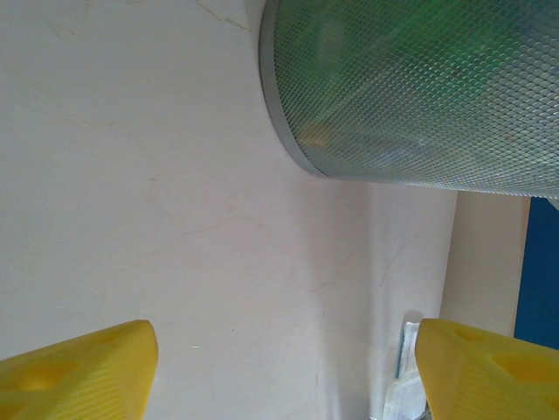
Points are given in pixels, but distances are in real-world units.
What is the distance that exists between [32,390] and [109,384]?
13mm

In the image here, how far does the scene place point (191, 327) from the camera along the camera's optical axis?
25.7 centimetres

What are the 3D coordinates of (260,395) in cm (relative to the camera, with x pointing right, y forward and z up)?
(-1.8, 31.9, -17.4)

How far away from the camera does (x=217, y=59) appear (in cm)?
25.7

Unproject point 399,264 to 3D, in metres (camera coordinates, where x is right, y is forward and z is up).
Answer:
(0.187, 0.536, -0.086)

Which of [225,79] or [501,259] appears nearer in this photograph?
[225,79]

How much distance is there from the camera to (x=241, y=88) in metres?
0.276

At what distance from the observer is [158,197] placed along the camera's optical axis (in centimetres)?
23.0

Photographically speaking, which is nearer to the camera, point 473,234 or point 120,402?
point 120,402

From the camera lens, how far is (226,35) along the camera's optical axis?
0.261 metres

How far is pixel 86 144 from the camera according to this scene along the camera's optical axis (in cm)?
19.5

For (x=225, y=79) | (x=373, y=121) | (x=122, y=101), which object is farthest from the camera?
(x=225, y=79)

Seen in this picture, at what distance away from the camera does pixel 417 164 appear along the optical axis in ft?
0.820

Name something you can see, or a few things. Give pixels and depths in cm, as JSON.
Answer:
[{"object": "bin", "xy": [419, 87], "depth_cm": 20.6}]

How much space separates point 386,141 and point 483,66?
3.10 inches

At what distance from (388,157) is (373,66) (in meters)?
0.070

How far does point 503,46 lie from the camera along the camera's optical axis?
0.169m

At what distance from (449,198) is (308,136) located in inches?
20.62
